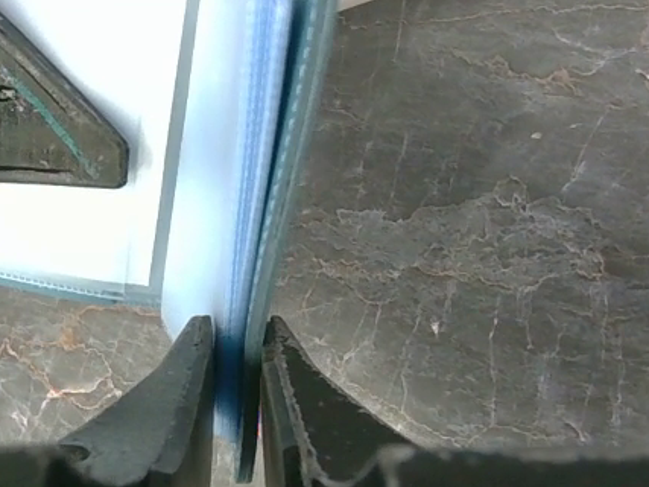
the point at 12,299 depth beyond the point at 605,183 (meters):
0.110
the point at 243,273 depth from viewpoint (meters):
0.124
point-to-point distance the point at 233,378–the point at 243,273 (meters):
0.022
